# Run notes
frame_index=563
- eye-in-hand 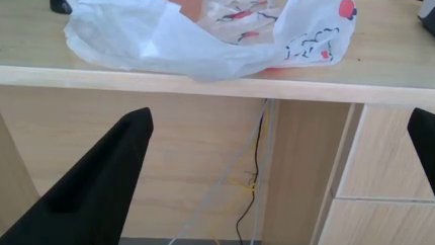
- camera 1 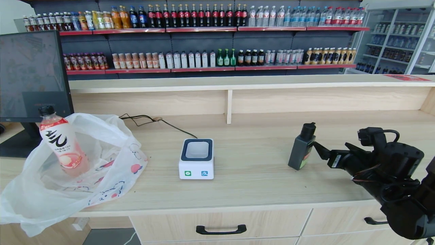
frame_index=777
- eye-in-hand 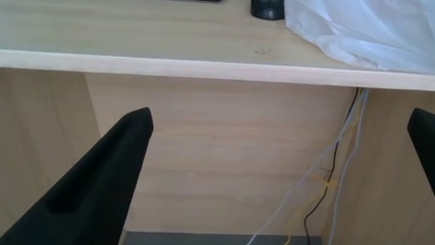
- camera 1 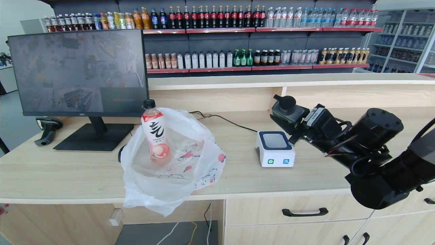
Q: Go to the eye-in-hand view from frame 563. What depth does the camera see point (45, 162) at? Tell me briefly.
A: About 103.2 cm.
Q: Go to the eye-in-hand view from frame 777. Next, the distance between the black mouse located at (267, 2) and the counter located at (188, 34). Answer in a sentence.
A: I get 12.0 cm.
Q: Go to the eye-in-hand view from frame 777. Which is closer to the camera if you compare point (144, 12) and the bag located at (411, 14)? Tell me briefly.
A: Should be the bag located at (411, 14).
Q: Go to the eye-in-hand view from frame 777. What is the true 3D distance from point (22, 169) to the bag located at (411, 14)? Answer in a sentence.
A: I'd say 70.3 cm.
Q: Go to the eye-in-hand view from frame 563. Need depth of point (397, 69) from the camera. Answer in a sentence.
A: Point (397, 69) sits about 31.3 cm away.
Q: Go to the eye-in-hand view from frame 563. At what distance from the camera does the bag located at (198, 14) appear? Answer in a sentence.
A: I'd say 40.6 cm.
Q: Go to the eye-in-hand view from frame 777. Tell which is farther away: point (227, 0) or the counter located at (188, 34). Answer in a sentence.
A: Point (227, 0) is the farther one.
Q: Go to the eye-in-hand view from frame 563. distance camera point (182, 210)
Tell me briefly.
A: 110.5 cm, roughly.
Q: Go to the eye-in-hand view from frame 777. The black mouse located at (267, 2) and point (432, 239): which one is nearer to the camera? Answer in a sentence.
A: The black mouse located at (267, 2) is closest.
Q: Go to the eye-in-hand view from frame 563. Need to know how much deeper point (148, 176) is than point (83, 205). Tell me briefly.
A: Approximately 94.7 cm.
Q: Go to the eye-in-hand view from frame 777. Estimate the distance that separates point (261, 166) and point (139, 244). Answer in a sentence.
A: It comes to 53.4 cm.
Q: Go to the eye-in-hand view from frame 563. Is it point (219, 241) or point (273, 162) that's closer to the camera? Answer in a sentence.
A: Point (273, 162) is closer to the camera.
